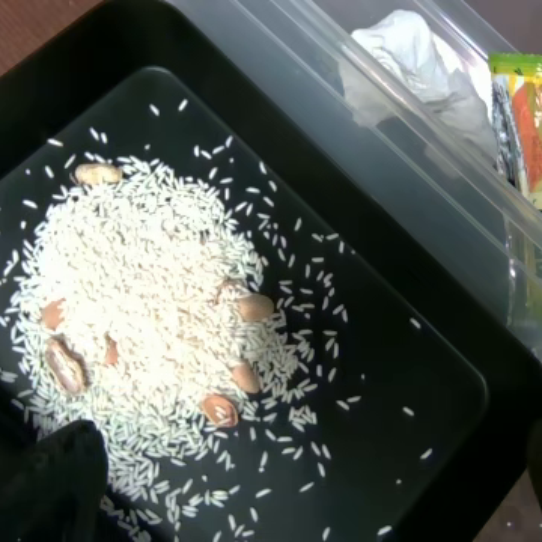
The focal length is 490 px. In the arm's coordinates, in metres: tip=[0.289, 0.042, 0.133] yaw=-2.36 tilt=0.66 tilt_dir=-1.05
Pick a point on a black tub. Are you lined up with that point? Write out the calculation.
Black tub: pixel (449, 369)
Where the gripper would land if lowered straight down: (252, 394)
Error right in the picture ≈ 0.098 m
Error up in the picture ≈ 0.012 m
Picture right, in the arm's axes = (cos(yaw), sin(yaw)) = (cos(-2.36), sin(-2.36)) = (-0.710, -0.704)
Picture up, in the arm's axes = (-sin(yaw), cos(yaw)) = (0.704, -0.710)
Move = error right × picture right + error up × picture up = 0.098 × (-0.710, -0.704) + 0.012 × (0.704, -0.710) = (-0.061, -0.078) m
New position = tip + move = (0.289, 0.042) + (-0.061, -0.078) = (0.228, -0.036) m
Distance to move = √((-0.061)² + (-0.078)²) = 0.099 m
Lined up (within 0.02 m)? 0.099 ≥ 0.02, so no
